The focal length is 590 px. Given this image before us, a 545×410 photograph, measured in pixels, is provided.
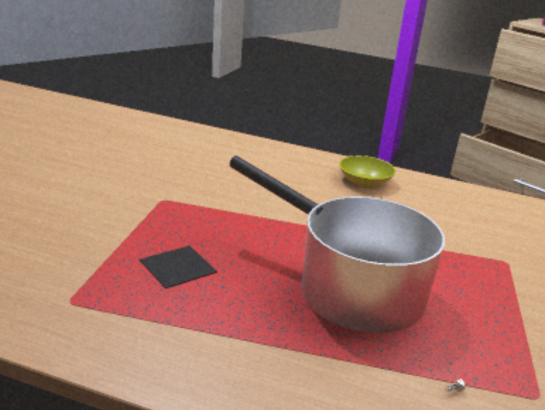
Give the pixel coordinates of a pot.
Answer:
(367, 238)

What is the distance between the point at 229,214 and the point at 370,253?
0.908 ft

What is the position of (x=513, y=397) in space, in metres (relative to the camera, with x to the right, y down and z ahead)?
(0.304, 0.243, 0.723)

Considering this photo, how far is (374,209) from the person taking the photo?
94.5cm

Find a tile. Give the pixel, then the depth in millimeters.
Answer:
(177, 266), 924 millimeters

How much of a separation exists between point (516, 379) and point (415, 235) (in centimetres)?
26.4

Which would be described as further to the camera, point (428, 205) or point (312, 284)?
point (428, 205)

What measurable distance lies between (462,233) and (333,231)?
30.3 cm

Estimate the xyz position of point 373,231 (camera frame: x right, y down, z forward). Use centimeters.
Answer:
(16.5, 4.3, 96.1)

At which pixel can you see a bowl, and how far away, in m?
(367,170), 1.313 m

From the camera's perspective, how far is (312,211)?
2.891 feet

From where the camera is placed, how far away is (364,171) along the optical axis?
1312 mm

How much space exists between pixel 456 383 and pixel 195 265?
0.427m

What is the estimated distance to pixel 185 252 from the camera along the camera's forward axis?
3.156 ft

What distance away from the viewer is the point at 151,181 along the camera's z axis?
119.4 centimetres

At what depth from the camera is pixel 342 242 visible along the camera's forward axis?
96.7cm

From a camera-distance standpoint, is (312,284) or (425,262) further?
(312,284)

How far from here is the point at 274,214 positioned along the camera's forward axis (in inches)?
43.82

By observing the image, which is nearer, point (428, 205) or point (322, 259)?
point (322, 259)

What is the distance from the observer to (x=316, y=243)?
0.811 metres
